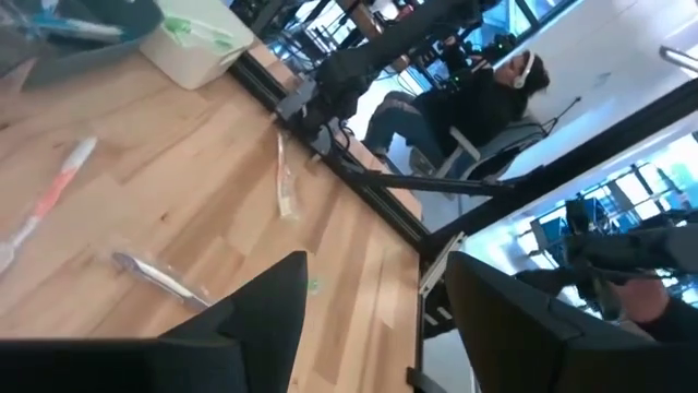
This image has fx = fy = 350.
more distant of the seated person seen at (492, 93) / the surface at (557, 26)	The surface at (557, 26).
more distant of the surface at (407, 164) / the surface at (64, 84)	The surface at (407, 164).
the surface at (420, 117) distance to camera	7.3 ft.
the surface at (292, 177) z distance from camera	1.9 ft.
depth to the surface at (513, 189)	2.1 ft.
